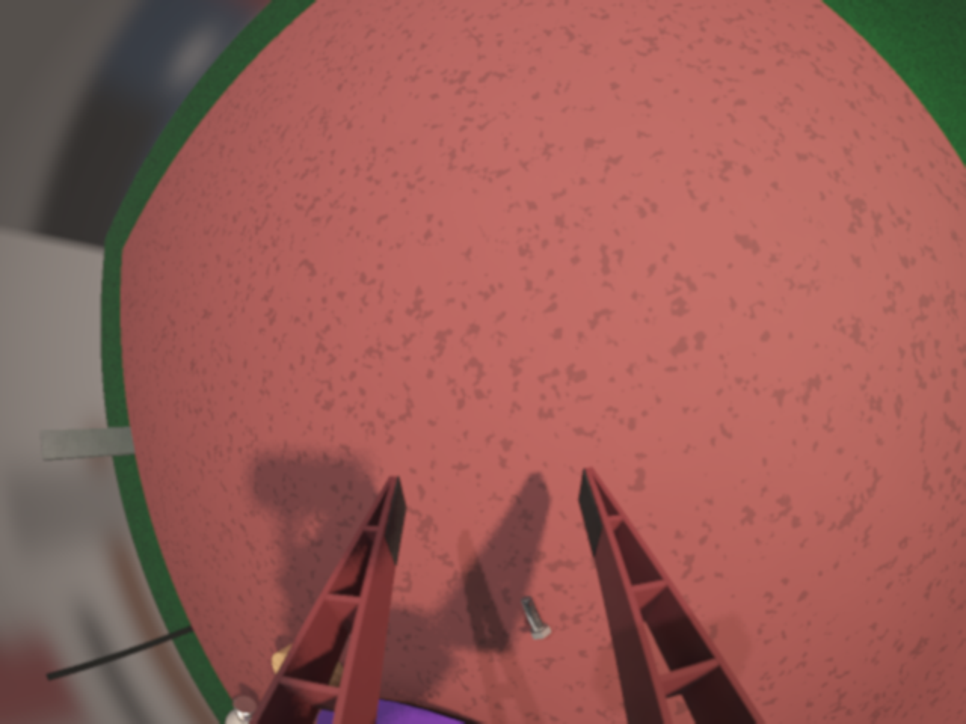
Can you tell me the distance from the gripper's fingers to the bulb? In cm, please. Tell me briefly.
39.7 cm.
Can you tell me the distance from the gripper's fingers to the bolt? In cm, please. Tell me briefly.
8.2 cm.
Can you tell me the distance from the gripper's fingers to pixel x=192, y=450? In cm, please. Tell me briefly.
31.6 cm.
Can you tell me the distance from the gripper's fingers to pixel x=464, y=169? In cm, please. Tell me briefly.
15.9 cm.
